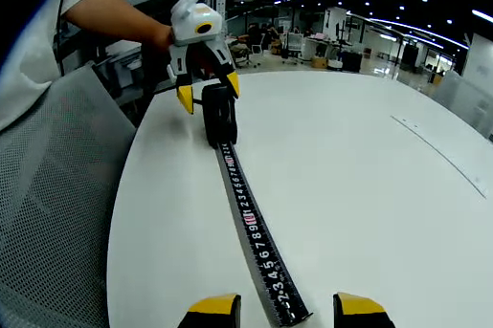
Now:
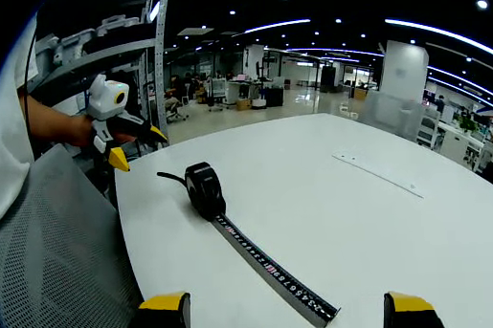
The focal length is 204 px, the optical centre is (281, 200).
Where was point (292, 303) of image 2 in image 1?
[254, 278]
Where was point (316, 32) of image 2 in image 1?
[401, 7]
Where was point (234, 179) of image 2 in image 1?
[266, 112]
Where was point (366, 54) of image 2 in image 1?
[450, 43]
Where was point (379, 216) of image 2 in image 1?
[430, 200]
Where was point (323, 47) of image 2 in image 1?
[407, 24]
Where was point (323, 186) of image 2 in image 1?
[369, 143]
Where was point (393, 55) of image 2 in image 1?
[478, 51]
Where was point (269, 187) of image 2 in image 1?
[302, 128]
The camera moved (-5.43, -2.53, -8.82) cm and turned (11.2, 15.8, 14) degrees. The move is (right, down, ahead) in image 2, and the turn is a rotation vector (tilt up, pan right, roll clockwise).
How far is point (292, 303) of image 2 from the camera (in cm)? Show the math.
In image 1: (254, 278)
Lens distortion: too large to triangulate
Depth ~ 21.8 cm
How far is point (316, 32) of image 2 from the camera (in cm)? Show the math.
In image 1: (401, 7)
Lens distortion: too large to triangulate
Depth ~ 447.2 cm
